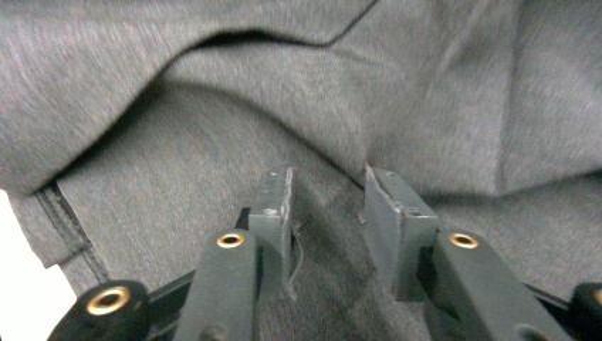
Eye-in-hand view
[request] Tell me the distance from the camera to the spot at <332, 57>. (Unit: cm)
[reply] 10.6
[request] What's the depth of the spot at <314, 78> in this frame? (Unit: cm)
[reply] 10.2
[request] If you measured from the camera, would the spot at <412, 236> or the spot at <278, 110> be closer?
[reply] spot at <412, 236>
[request] How far off is the spot at <108, 195> from whoever took this picture? (Unit: cm)
[reply] 10.6
[request] Compute the depth of the spot at <61, 31> in camera coordinates. (Unit: cm)
[reply] 10.4
[request] What's the straight distance from the spot at <332, 57> over to the spot at <278, 110>? (Unit: cm)
[reply] 2.8
[request] The spot at <61, 31> from the spot at <412, 236>, distance? (Unit: cm)
[reply] 12.8
